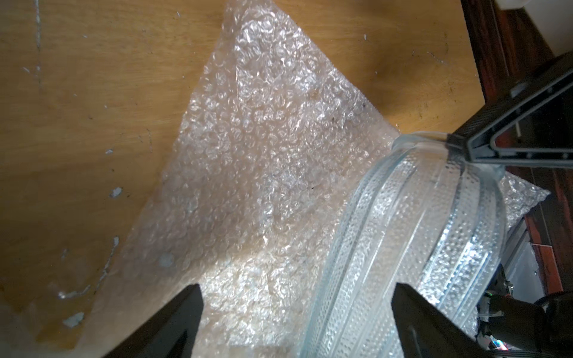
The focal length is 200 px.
Relative to the gripper's fingertips, the bubble wrap located at (263, 138) is positioned 2.4 cm to the left, 3.7 cm up and 11.3 cm forward.
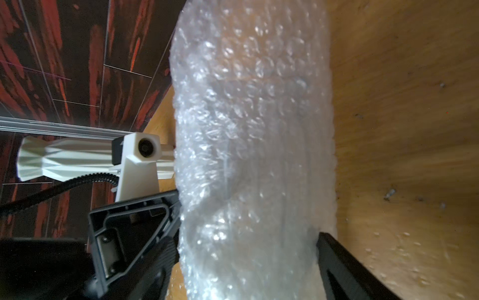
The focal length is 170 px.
Relative to the gripper's fingertips, the roll located at (251, 104) is positioned 0.4 cm to the right, 7.0 cm up and 1.9 cm forward.
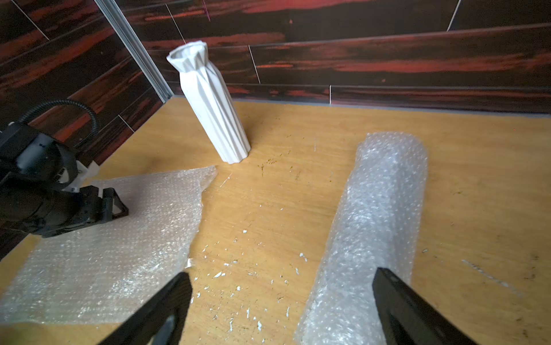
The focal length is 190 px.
Relative to the gripper's fingertips, the tall white faceted vase is positioned 13.1 cm to the left, 1.8 cm up and 32.8 cm forward.
